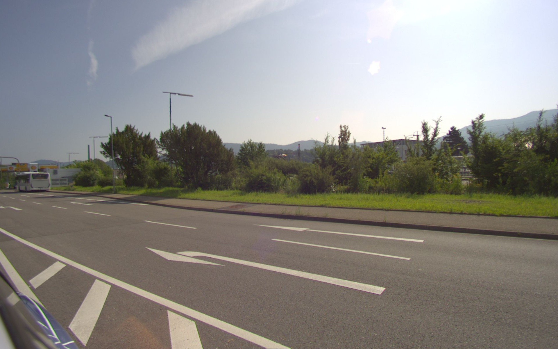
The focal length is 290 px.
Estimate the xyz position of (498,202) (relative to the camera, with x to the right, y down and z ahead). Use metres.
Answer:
(8.28, 1.04, 10.74)

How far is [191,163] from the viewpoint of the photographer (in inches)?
988

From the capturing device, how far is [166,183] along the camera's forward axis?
30.4m

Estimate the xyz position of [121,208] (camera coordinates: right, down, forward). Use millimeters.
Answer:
(-8906, 1997, 16816)

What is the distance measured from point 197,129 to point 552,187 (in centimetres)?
2231

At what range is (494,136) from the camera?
1512cm

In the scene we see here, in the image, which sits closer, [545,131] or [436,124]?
[545,131]

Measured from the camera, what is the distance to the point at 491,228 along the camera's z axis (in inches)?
288

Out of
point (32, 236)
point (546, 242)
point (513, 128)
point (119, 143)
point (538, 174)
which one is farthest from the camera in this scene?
point (119, 143)

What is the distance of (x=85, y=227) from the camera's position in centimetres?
982

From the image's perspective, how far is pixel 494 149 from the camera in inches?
590

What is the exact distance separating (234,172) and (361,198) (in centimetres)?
1394

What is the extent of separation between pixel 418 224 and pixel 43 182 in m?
54.5

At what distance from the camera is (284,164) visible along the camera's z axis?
22717 millimetres

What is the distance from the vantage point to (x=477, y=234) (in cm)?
712

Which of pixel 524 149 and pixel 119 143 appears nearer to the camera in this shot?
pixel 524 149

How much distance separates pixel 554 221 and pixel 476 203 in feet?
10.3

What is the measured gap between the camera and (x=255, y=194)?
18.7 metres

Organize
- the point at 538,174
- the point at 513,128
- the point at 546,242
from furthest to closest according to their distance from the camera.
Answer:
the point at 513,128 → the point at 538,174 → the point at 546,242

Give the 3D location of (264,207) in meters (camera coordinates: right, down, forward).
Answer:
(-0.50, 1.53, 13.51)

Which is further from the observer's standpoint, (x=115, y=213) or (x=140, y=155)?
(x=140, y=155)

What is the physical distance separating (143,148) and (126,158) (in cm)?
234

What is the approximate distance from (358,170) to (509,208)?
8.64 meters
